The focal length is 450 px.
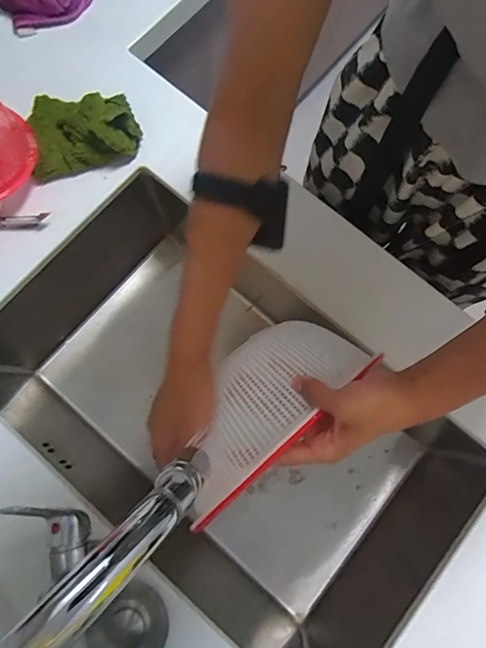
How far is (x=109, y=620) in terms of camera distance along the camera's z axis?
1.592ft

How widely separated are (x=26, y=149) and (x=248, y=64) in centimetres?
37.3

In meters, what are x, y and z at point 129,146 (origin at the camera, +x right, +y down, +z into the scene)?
(-0.148, -0.232, 0.577)

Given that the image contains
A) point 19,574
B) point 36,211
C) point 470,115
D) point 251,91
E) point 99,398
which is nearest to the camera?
point 251,91

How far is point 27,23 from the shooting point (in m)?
0.629

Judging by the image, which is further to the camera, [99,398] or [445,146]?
[99,398]

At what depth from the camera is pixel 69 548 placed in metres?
0.453

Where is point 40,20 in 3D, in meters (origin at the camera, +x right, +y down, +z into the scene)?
(-0.291, -0.439, 0.633)

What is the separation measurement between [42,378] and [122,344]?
0.160 m

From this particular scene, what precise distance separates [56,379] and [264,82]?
65.3 cm

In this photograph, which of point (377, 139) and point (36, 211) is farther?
point (36, 211)

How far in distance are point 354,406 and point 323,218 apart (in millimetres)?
347

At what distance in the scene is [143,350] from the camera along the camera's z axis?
2.931ft

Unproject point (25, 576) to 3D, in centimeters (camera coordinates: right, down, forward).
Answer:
(-22.6, 26.2, 49.5)

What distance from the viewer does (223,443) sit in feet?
1.313

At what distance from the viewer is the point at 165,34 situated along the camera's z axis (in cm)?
67.3

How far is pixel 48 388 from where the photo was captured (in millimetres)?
765

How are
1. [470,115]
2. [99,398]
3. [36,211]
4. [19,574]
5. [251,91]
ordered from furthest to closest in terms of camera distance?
[99,398], [36,211], [19,574], [470,115], [251,91]

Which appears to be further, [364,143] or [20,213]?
[20,213]

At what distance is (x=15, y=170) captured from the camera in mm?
539

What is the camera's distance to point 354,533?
2.327ft

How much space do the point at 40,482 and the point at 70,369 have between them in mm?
302

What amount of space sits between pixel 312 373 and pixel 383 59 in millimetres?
338
